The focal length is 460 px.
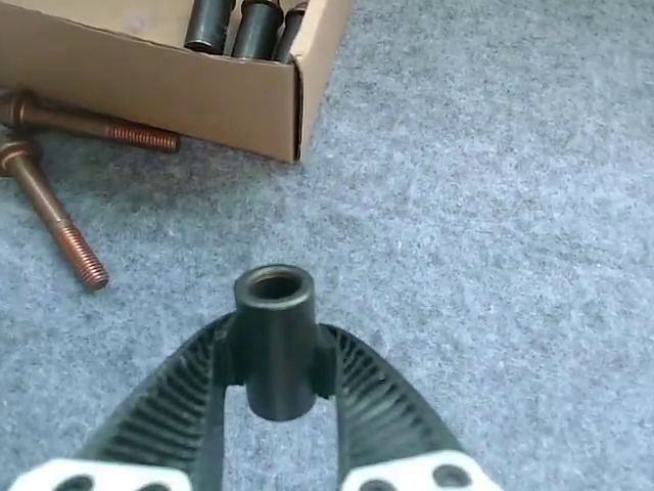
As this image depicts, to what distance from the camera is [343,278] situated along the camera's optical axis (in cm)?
19.6

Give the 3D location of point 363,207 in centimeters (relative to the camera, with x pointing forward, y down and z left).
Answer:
(20.8, -1.7, -1.3)

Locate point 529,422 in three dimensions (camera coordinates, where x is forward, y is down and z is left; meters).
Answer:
(0.179, 0.069, -0.075)

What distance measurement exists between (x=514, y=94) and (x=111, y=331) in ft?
0.695

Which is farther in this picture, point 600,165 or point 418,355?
point 600,165

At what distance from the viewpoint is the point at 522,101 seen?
22.6 cm

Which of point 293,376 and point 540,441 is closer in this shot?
point 293,376

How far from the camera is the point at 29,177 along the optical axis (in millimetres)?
199

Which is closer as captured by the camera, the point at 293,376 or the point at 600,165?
the point at 293,376

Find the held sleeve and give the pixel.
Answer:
(271,293)

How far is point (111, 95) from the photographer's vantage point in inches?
7.37

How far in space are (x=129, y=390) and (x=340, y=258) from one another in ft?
0.320

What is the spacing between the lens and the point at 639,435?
17.9 centimetres

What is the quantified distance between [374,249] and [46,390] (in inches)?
5.50

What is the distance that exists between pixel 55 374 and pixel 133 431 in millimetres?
119

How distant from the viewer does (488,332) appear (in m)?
0.190

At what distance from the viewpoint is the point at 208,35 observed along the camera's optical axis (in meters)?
0.209

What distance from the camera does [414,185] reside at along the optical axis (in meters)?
0.212
